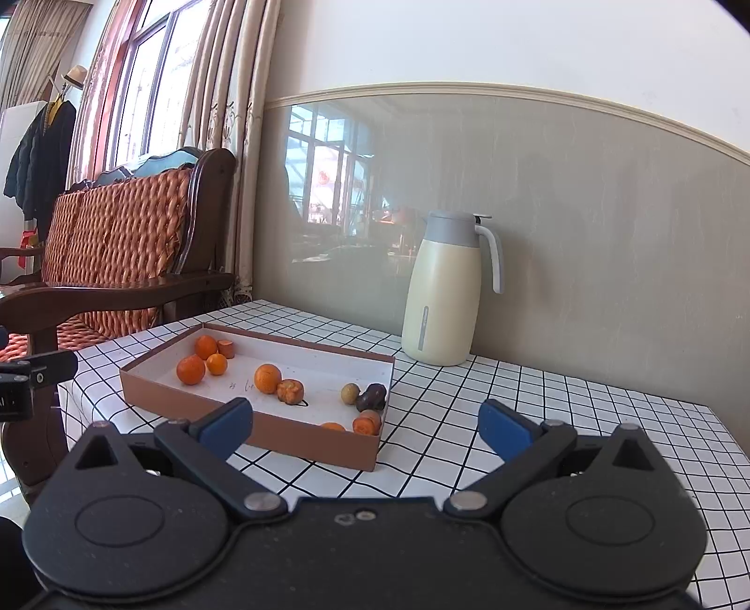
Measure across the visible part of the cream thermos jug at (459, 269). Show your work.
True size ≈ 27.3 cm
Edge pixels: (440, 365), (471, 214)
Size in the image = √((471 - 440)² + (365 - 214)²) = 154 px
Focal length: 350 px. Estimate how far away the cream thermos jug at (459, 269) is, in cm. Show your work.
Depth = focal length · true size / size in the image = 350 · 27.3 / 154 = 62.0 cm
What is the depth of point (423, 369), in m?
0.606
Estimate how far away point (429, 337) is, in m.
0.614
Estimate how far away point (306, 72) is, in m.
0.793
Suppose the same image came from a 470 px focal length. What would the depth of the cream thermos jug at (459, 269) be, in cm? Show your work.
Depth = focal length · true size / size in the image = 470 · 27.3 / 154 = 83.3 cm
